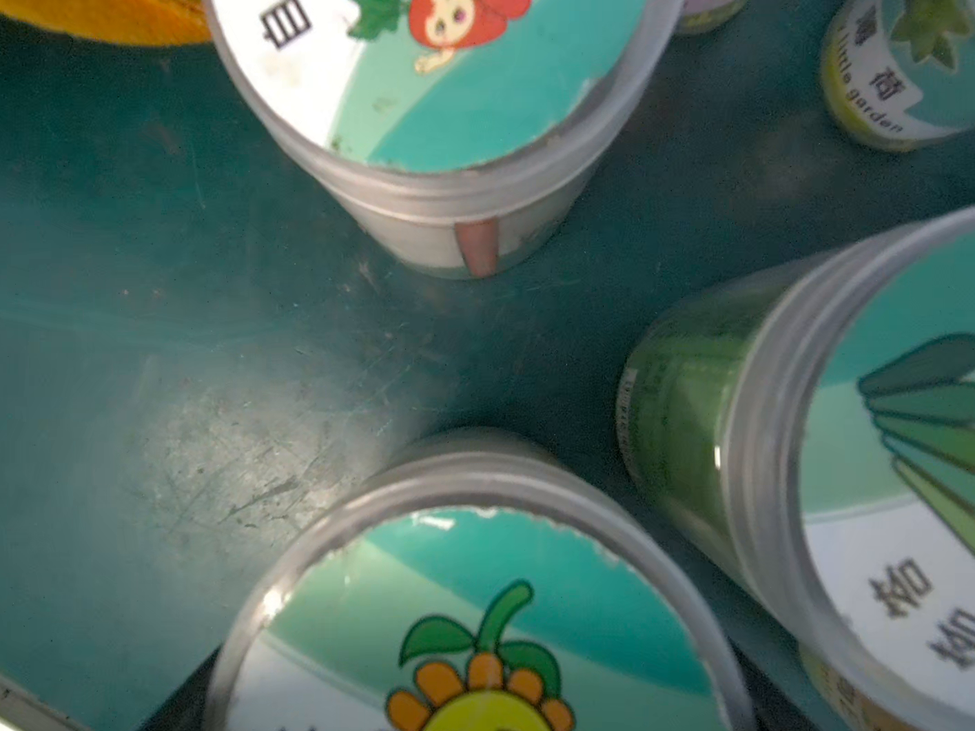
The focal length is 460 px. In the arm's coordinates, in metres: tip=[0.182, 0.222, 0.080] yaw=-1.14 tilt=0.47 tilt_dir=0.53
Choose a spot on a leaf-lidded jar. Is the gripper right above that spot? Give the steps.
Leaf-lidded jar: pixel (967, 465)
Spot straight below the gripper: (470, 665)
Offset right in the picture ≈ 0.075 m
Offset up in the picture ≈ 0.041 m
Picture right, in the arm's axes = (cos(yaw), sin(yaw)) = (cos(-1.14), sin(-1.14)) = (0.418, -0.909)
Picture up, in the arm's axes = (-sin(yaw), cos(yaw)) = (0.909, 0.418)
Move = offset right · picture right + offset up · picture up = 0.075 · (0.418, -0.909) + 0.041 · (0.909, 0.418) = (0.069, -0.051) m
Target = tip + move = (0.182, 0.222) + (0.069, -0.051) = (0.251, 0.171) m
Distance to move = √(0.069² + (-0.051)²) = 0.086 m
Lined up (within 0.02 m)? 0.086 ≥ 0.02, so no
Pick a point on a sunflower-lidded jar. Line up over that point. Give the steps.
Sunflower-lidded jar: pixel (473, 644)
Spot straight below the gripper: (470, 665)
Offset right in the picture ≈ 0.000 m
Offset up in the picture ≈ 0.021 m
Picture right, in the arm's axes = (cos(yaw), sin(yaw)) = (cos(-1.14), sin(-1.14)) = (0.418, -0.909)
Picture up, in the arm's axes = (-sin(yaw), cos(yaw)) = (0.909, 0.418)
Move = offset right · picture right + offset up · picture up = 0.000 · (0.418, -0.909) + 0.021 · (0.909, 0.418) = (0.019, 0.009) m
Target = tip + move = (0.182, 0.222) + (0.019, 0.009) = (0.201, 0.231) m
Distance to move = √(0.019² + 0.009²) = 0.021 m
Lined up before the move (within 0.02 m)? 0.021 ≥ 0.02, so no
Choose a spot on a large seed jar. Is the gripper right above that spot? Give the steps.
Large seed jar: pixel (445, 87)
Spot straight below the gripper: (470, 665)
Offset right in the picture ≈ -0.005 m
Offset up in the picture ≈ 0.098 m
Picture right, in the arm's axes = (cos(yaw), sin(yaw)) = (cos(-1.14), sin(-1.14)) = (0.418, -0.909)
Picture up, in the arm's axes = (-sin(yaw), cos(yaw)) = (0.909, 0.418)
Move = offset right · picture right + offset up · picture up = -0.005 · (0.418, -0.909) + 0.098 · (0.909, 0.418) = (0.087, 0.046) m
Target = tip + move = (0.182, 0.222) + (0.087, 0.046) = (0.269, 0.268) m
Distance to move = √(0.087² + 0.046²) = 0.098 m
Lined up (within 0.02 m)? 0.098 ≥ 0.02, so no
